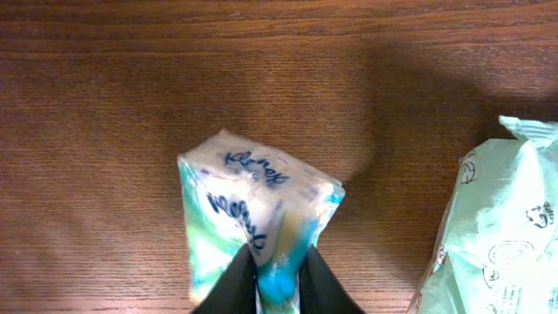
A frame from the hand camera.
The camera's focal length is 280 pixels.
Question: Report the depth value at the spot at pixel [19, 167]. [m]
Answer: 0.153 m.

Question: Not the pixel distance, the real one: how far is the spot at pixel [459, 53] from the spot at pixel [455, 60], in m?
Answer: 0.003 m.

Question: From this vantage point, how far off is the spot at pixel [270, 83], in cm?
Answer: 13.2 cm.

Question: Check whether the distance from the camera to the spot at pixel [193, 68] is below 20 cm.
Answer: Yes.

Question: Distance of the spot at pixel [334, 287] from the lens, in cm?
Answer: 6.8 cm.

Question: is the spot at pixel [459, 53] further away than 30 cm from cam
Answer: No.

